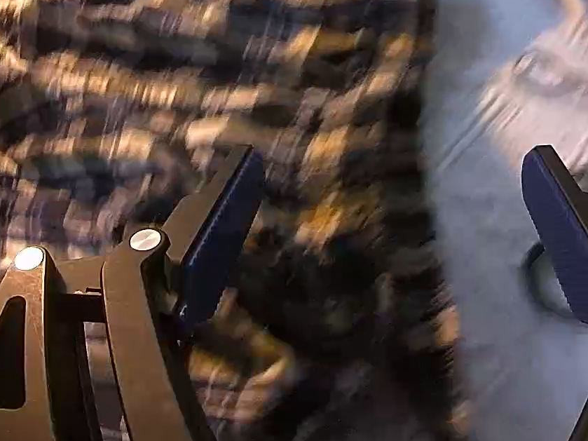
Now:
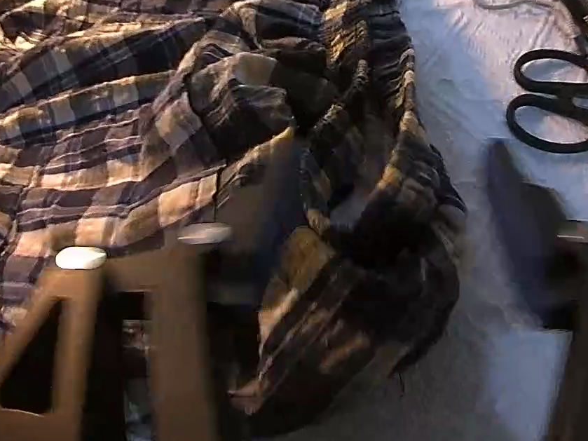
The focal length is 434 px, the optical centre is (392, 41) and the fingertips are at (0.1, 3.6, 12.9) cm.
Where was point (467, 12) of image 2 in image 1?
[504, 91]
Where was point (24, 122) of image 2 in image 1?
out of view
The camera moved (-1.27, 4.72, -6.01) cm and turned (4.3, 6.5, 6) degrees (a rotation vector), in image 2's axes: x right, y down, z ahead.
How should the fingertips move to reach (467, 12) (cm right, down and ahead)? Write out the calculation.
Same point in image 1: (504, 91)
Lens distortion: small
With the camera's turn undone = (504, 91) rotated by (-4.3, -6.5, -6) degrees = (460, 113)
Disparity in y = 113 − 12 = 101 px
Pixels from centre = 113 − 41 = 72 px
Depth = (focal length × move down − pixels from centre × move ahead) ÷ disparity = (434 × 4.72 − 72 × (-6.01)) ÷ 101 = (2048.48 − (-432.72)) ÷ 101 = 2481.2 ÷ 101 = 24.6 cm
Right of the camera ≈ 4.4 cm
Down from the camera ≈ -1.7 cm
Offset = (right, down, depth) − fingertips = (4.4, -1.7, 24.6) − (0.1, 3.6, 12.9) = (4.3, -5.3, 11.7) cm
Is that point where the fingertips would close? no
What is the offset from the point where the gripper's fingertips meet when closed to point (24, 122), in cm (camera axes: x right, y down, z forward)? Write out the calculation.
Same point in image 1: out of view, so can't triangulate
Depth by eye ≈ 18.5 cm
Right of the camera ≈ -21.9 cm
Down from the camera ≈ 4.8 cm
Offset = (right, down, depth) − fingertips = (-21.9, 4.8, 18.5) − (0.1, 3.6, 12.9) = (-22.0, 1.2, 5.6) cm
Is that point where the fingertips would close? no
